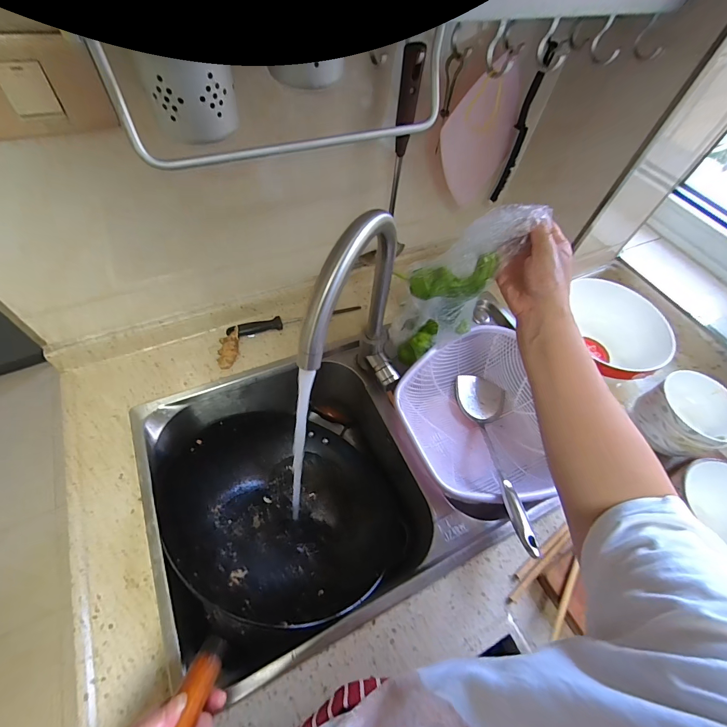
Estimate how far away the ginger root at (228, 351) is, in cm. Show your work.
Opposite edges: (231, 327), (226, 370)
Real size across the line of sight: about 7.3 cm
Size in the image = sqrt((231 - 226)^2 + (370 - 327)^2) = 43 px
Focal length: about 350 px
Distance = focal length * real size / size in the image = 350 * 7.3 / 43 = 59.4 cm
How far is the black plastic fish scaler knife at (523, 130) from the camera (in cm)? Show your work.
Opposite edges: (556, 43), (490, 201)
Real size across the line of sight: about 28.3 cm
Size in the image = sqrt((556 - 490)^2 + (201 - 43)^2) = 171 px
Distance = focal length * real size / size in the image = 350 * 28.3 / 171 = 57.9 cm
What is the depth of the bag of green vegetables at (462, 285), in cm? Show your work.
Opposite edges: (389, 339), (551, 210)
Real size across the line of sight: about 28.4 cm
Size in the image = sqrt((551 - 389)^2 + (339 - 210)^2) = 207 px
Distance = focal length * real size / size in the image = 350 * 28.4 / 207 = 48.0 cm
